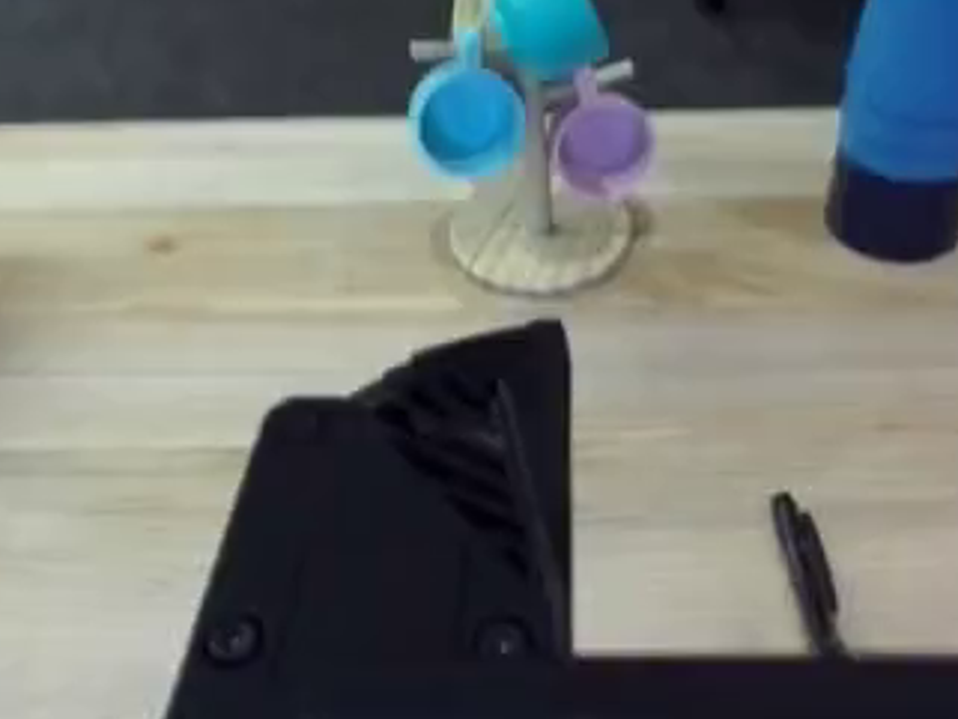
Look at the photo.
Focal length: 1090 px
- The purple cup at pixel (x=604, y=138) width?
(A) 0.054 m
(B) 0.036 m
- (A) 0.054 m
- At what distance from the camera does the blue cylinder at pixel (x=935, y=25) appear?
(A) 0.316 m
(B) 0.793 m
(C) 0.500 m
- (C) 0.500 m
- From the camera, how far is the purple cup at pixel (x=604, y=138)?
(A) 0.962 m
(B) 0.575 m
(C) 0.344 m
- (B) 0.575 m
